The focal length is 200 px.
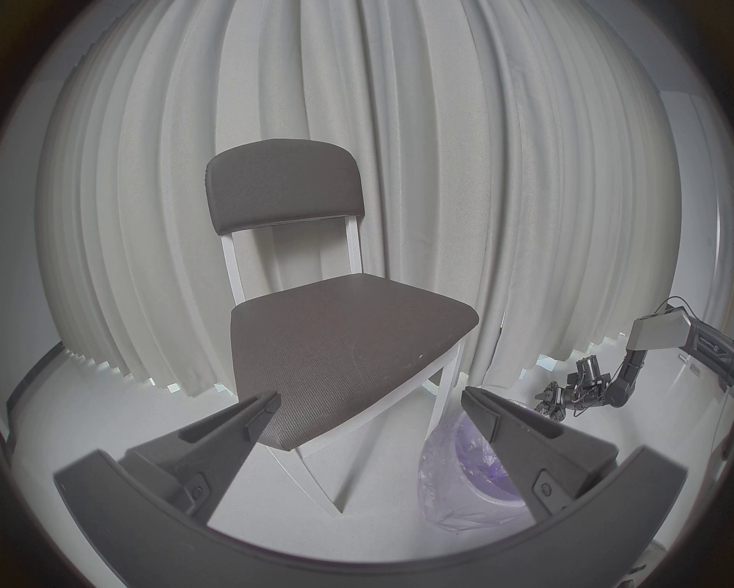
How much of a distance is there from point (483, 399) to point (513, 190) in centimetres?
55.2

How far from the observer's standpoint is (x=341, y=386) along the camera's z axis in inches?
7.18

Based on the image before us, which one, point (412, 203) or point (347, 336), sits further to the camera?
point (412, 203)

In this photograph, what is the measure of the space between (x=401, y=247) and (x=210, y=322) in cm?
59.4

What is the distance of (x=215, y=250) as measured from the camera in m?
0.47

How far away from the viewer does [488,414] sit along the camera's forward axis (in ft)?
0.21

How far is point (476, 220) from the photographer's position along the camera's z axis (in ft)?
1.47

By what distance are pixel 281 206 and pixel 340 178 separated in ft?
0.55

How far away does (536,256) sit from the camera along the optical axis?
435 mm

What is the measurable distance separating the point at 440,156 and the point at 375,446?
823mm

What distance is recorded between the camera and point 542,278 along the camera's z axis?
1.445ft

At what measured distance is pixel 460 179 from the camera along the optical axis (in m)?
0.43

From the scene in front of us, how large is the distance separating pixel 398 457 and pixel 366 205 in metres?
0.69

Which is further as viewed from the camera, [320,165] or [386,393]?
[320,165]

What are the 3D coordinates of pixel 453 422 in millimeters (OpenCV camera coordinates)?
(172, 252, 328)

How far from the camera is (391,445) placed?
19.04 inches

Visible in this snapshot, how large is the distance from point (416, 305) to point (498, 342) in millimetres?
416

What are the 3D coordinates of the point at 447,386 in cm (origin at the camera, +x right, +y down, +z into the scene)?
(17.7, 20.0, 39.0)

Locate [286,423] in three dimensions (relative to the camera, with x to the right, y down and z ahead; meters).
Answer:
(-0.070, 0.113, 0.148)

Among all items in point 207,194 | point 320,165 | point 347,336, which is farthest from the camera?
point 320,165

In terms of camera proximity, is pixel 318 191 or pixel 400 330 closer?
pixel 400 330

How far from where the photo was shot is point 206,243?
1.466ft

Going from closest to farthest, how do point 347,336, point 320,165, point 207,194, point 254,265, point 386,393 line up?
point 386,393 → point 347,336 → point 207,194 → point 320,165 → point 254,265
